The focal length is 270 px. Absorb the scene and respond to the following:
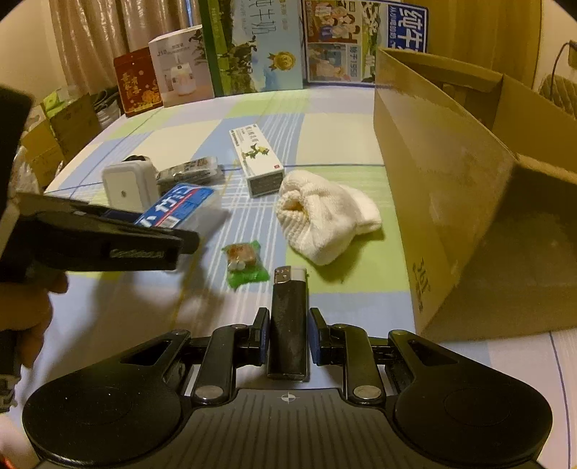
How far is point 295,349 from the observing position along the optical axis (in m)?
0.12

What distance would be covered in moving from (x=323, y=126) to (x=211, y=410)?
0.40m

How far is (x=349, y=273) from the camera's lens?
0.20 meters

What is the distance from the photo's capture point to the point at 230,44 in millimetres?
438

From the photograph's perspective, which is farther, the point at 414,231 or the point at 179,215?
the point at 179,215

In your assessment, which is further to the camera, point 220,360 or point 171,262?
point 171,262

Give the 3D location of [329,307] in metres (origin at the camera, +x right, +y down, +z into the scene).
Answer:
(0.028, 0.039, 0.178)

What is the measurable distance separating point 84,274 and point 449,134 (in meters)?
0.31

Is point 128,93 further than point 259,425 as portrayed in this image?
Yes

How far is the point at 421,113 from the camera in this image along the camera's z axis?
0.14 meters

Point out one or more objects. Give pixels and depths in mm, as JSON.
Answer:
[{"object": "open cardboard box", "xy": [450, 180], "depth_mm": 109}, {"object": "black lighter", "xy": [288, 318], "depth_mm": 134}]

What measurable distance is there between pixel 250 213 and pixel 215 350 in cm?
18.8

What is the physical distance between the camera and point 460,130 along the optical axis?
91 mm

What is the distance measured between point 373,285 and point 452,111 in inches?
5.05

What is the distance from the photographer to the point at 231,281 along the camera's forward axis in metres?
0.19

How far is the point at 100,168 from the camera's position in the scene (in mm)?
371

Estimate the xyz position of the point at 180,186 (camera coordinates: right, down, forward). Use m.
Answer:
(-0.103, -0.060, 0.241)

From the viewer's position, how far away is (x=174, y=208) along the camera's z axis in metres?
0.22
